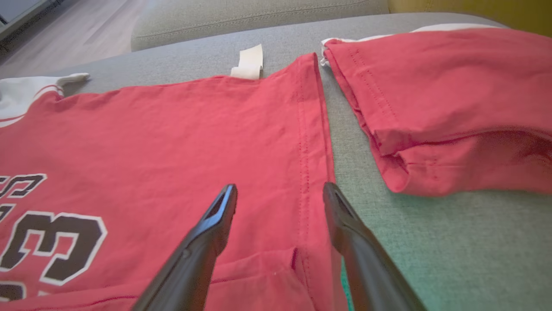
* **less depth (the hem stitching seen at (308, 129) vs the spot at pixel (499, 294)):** spot at pixel (499, 294)
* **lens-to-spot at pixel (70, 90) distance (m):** 0.241
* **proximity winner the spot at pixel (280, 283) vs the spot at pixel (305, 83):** spot at pixel (280, 283)
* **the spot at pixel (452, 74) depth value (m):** 0.126
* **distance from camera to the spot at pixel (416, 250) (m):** 0.110
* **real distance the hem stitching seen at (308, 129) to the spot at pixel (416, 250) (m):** 0.098
